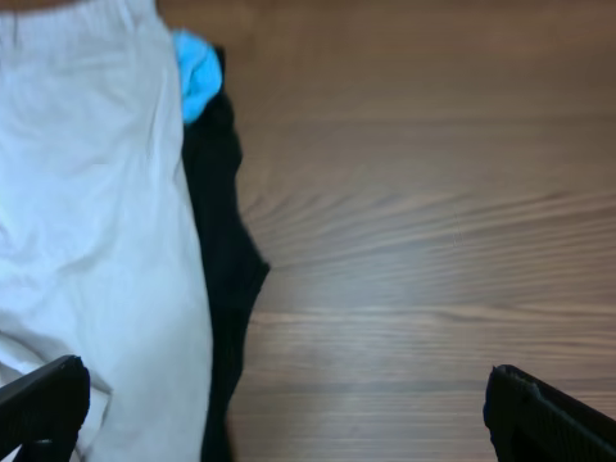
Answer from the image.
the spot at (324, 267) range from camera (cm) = 43
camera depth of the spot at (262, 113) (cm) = 47
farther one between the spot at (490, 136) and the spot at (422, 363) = spot at (490, 136)
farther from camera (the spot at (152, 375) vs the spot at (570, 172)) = spot at (570, 172)
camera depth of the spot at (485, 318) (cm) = 43
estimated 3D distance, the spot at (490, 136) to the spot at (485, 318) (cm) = 20
